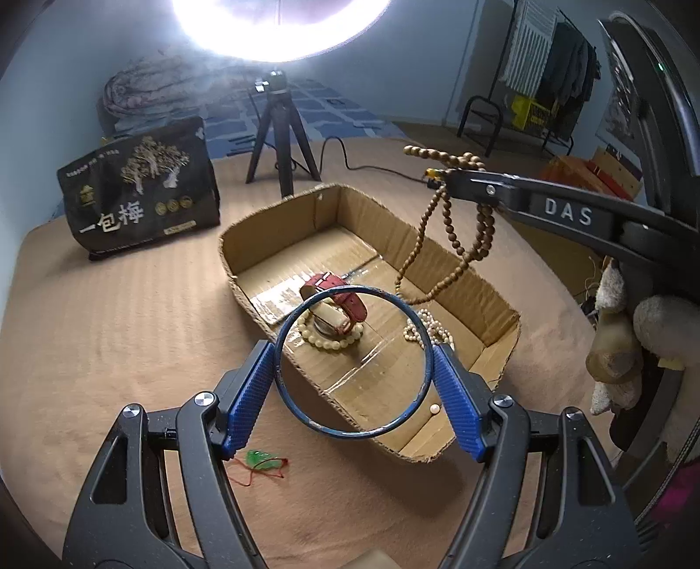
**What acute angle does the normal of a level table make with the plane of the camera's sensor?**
51 degrees

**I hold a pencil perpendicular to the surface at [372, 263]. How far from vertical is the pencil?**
7 degrees

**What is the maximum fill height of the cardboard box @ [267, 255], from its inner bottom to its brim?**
5.6 centimeters

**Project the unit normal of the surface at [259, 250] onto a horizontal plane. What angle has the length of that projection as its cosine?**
9 degrees

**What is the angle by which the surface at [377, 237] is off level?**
80 degrees

